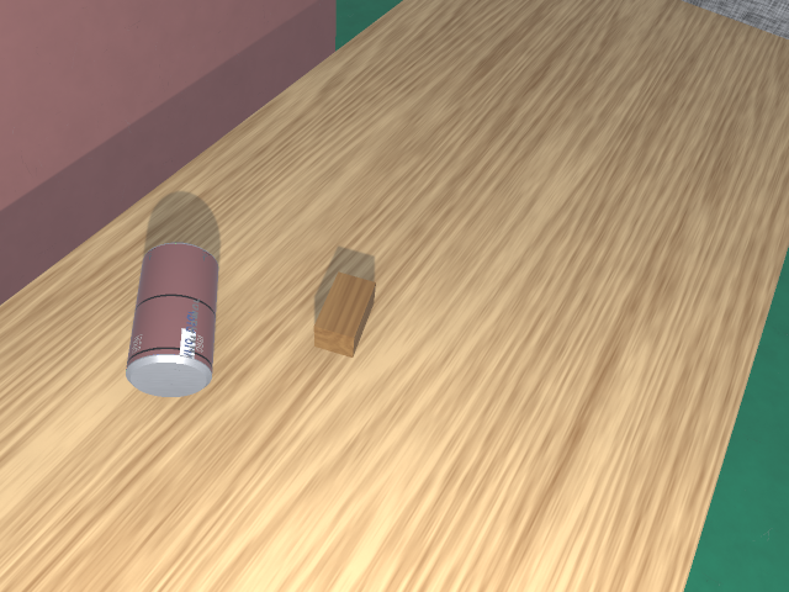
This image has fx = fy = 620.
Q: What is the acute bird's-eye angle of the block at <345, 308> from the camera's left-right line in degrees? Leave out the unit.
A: 74
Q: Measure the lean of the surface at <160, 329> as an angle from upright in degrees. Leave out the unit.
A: 85
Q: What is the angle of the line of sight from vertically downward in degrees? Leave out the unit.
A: 37
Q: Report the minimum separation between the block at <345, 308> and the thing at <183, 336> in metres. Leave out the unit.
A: 0.084
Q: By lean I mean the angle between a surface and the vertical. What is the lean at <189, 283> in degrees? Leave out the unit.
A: 63
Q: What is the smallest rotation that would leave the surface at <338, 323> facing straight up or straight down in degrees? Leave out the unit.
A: 0
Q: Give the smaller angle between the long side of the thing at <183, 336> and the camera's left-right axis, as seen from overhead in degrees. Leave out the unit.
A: 83
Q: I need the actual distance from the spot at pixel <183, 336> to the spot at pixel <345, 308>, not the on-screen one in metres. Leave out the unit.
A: 0.141
